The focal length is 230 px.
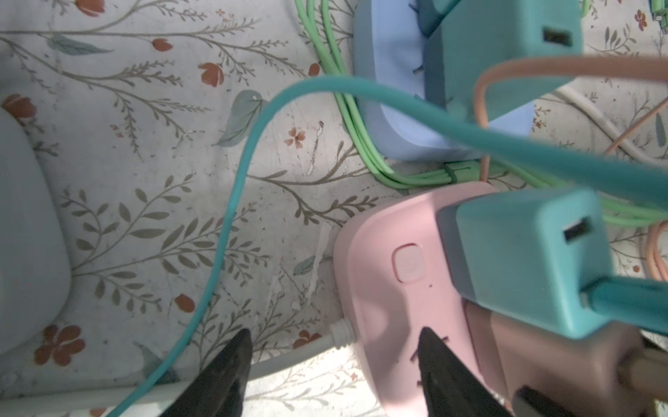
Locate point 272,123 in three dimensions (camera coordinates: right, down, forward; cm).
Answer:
(-3.2, -4.2, 12.4)

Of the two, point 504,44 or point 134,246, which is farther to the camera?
point 134,246

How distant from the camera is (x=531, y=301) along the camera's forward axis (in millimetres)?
76

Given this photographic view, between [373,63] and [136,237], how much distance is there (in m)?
0.132

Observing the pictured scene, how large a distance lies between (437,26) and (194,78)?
0.117 meters

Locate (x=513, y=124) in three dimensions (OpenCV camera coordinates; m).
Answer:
(0.097, -0.042, 0.126)

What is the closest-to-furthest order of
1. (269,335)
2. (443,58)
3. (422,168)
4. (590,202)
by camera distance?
(590,202)
(443,58)
(269,335)
(422,168)

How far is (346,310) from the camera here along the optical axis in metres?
0.110

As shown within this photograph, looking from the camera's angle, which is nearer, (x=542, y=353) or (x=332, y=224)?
(x=542, y=353)

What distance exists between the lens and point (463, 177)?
13.9 cm

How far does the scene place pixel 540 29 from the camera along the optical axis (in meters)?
0.070

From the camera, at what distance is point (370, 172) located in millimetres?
137

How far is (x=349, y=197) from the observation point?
133 mm

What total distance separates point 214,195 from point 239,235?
0.87 inches

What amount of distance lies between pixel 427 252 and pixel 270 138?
0.307 ft

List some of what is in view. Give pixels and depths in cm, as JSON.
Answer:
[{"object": "pink socket", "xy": [379, 288], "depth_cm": 10.3}]

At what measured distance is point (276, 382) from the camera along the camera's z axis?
0.119 m

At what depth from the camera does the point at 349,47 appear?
137mm
